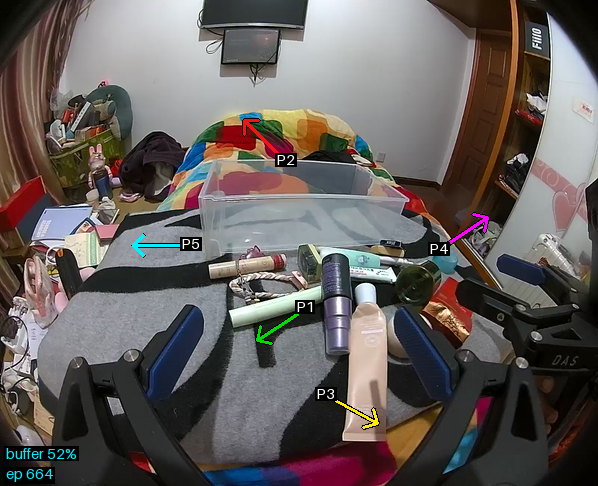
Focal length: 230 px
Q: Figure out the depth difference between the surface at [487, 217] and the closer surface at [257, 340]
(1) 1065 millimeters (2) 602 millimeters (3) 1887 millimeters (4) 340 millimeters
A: 1
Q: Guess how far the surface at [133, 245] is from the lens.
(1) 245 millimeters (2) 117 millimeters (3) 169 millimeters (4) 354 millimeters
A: 1
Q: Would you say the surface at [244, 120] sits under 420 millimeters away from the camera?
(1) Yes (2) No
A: 2
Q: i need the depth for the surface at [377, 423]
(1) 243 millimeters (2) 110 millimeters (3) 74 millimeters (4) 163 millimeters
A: 2
